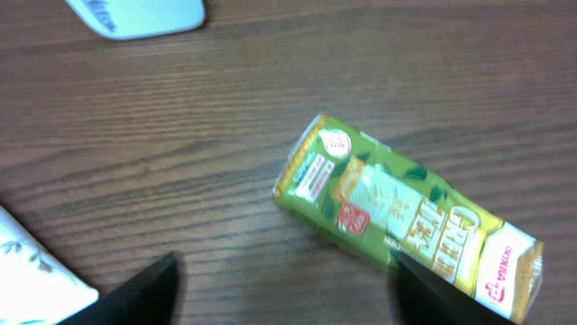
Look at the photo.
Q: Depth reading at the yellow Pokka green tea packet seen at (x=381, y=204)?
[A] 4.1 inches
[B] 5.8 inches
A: B
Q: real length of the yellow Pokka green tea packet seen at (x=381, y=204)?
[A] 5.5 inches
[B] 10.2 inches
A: A
